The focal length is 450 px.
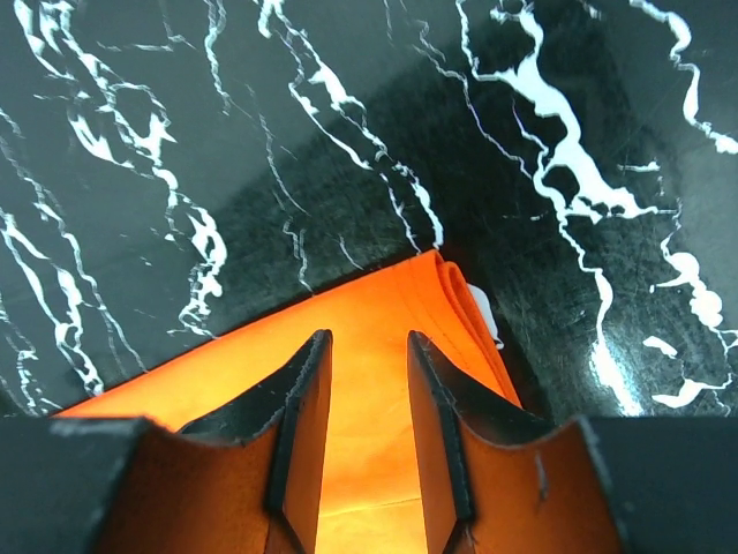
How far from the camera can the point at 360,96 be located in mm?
166

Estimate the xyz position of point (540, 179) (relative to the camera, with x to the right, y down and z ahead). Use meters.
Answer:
(0.057, -0.035, 0.154)

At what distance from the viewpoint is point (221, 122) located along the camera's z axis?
18.8cm

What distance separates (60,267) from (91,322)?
1.37 inches

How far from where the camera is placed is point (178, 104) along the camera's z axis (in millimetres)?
192

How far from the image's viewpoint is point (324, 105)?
6.74 inches

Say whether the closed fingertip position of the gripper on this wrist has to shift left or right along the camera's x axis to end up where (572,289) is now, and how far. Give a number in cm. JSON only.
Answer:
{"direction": "right", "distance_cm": 7.3}

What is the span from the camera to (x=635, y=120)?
0.459 ft

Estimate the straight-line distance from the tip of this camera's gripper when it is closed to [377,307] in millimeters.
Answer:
34

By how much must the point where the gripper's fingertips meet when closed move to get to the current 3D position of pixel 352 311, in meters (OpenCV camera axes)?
(-0.007, -0.007, 0.037)

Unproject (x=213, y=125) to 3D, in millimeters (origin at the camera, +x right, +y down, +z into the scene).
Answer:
(-67, -66, 190)

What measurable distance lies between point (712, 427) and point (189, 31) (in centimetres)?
20.9

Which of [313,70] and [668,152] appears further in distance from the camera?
[313,70]

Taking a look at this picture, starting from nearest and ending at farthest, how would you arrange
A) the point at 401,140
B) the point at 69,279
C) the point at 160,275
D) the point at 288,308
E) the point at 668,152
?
the point at 668,152
the point at 401,140
the point at 288,308
the point at 160,275
the point at 69,279

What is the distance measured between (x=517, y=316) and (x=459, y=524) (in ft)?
0.382

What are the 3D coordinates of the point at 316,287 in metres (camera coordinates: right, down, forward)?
(-0.025, 0.003, 0.198)

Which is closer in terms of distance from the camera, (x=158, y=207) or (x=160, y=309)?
(x=158, y=207)

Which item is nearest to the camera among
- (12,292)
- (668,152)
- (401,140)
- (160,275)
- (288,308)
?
(668,152)

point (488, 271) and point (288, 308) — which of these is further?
point (288, 308)

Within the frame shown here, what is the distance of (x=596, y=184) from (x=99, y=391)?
289 mm

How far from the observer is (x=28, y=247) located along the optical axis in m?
0.254

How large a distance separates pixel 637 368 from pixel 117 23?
0.250 m

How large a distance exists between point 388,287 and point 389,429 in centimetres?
6.6

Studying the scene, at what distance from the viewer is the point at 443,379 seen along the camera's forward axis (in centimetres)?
10.1

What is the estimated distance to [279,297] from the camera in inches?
8.12

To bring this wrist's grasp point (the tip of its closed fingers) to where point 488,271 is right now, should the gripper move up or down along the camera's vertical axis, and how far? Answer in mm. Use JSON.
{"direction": "up", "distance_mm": 23}

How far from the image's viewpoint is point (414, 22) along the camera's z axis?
152 mm
